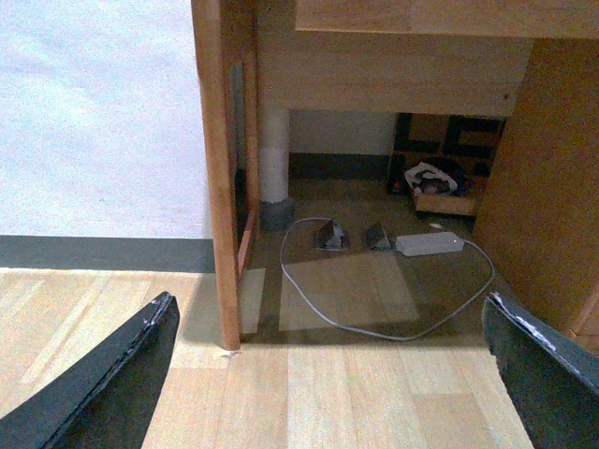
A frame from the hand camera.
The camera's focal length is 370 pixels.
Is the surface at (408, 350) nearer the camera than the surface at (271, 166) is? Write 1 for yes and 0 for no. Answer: 1
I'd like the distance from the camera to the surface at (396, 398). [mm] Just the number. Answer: 685
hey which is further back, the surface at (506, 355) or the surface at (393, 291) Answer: surface at (393, 291)
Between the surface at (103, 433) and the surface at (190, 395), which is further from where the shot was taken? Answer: surface at (190, 395)
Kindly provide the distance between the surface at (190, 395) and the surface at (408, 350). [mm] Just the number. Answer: 447
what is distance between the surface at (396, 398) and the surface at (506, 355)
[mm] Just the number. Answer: 671
